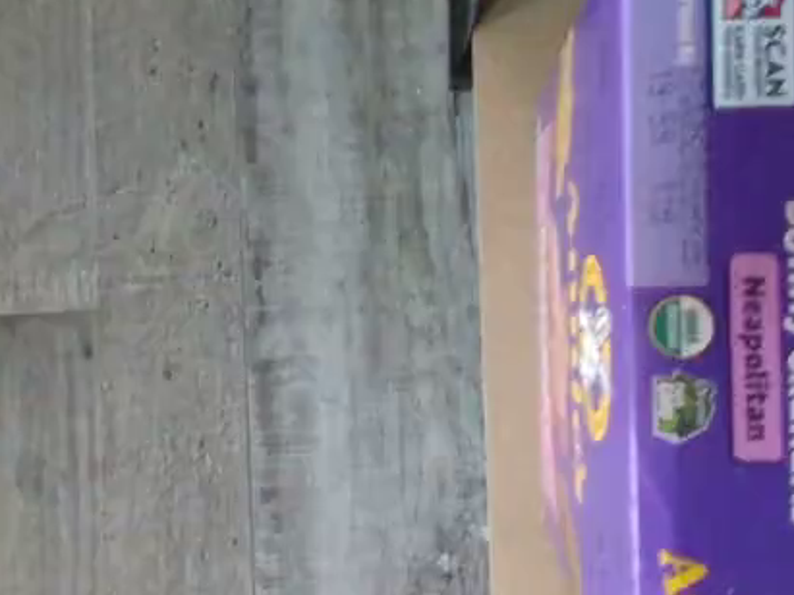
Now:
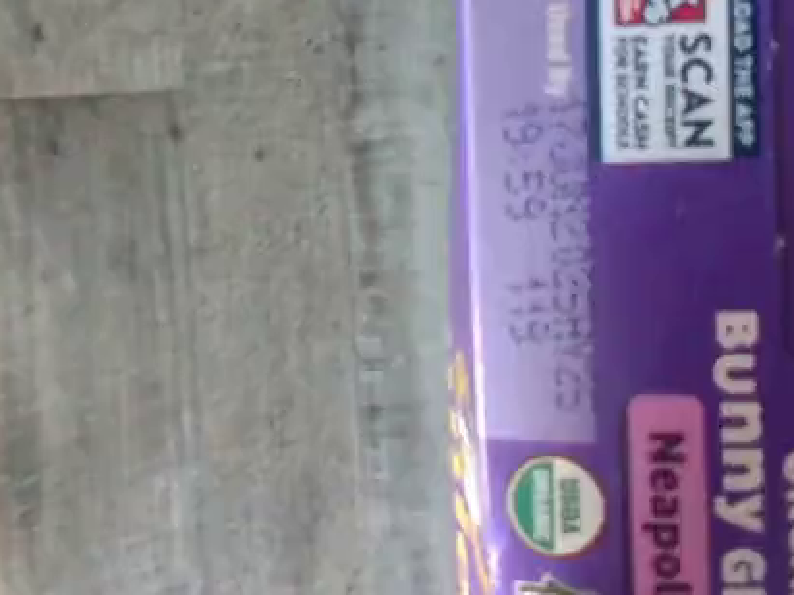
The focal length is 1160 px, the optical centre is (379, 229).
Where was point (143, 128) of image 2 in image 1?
[58, 346]
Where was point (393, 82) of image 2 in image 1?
[296, 303]
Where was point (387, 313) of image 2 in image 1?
[286, 530]
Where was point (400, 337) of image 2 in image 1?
[301, 555]
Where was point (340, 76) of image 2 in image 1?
[247, 298]
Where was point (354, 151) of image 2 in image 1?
[258, 369]
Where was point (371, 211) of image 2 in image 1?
[275, 428]
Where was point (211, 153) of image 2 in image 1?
[121, 371]
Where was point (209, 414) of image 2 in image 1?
out of view
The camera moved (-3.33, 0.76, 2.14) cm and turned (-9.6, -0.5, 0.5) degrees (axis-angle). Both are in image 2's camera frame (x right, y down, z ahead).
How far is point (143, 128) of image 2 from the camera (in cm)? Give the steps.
Same point in image 1: (58, 346)
Lens distortion: small
Without the rotation = (58, 346) rotated by (9.6, 0.5, -0.5) degrees = (70, 154)
Shift in x = 70 - 143 = -73 px
Pixels from centre = 70 - 379 = -309 px
Depth = (focal length * move right - pixels from centre * move ahead) / shift = (1160 * (-3.33) - (-309) * 2.14) / (-73) = (-3862.8 - (-661.26)) / (-73) = -3201.54 / (-73) = 43.9 cm
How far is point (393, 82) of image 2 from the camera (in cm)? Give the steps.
Same point in image 1: (296, 303)
Lens distortion: small
Without the rotation = (296, 303) rotated by (9.6, 0.5, -0.5) degrees = (306, 109)
Shift in x = 306 - 393 = -87 px
Pixels from centre = 306 - 379 = -73 px
Depth = (focal length * move right - pixels from centre * move ahead) / shift = (1160 * (-3.33) - (-73) * 2.14) / (-87) = (-3862.8 - (-156.22)) / (-87) = -3706.58 / (-87) = 42.6 cm
